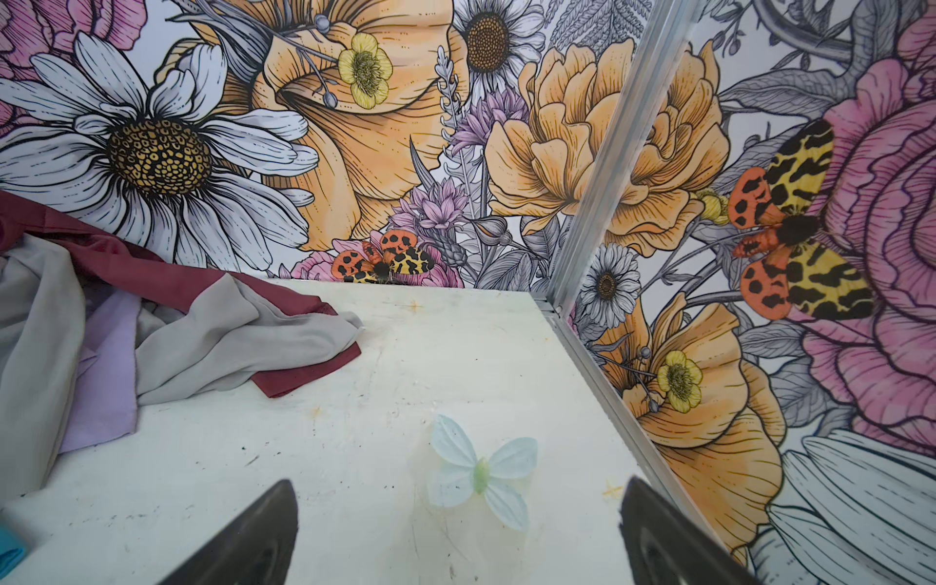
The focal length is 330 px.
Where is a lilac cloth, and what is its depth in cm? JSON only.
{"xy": [108, 369], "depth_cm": 27.2}
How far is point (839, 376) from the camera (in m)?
0.25
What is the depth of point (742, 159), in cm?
32.6
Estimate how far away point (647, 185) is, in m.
0.44
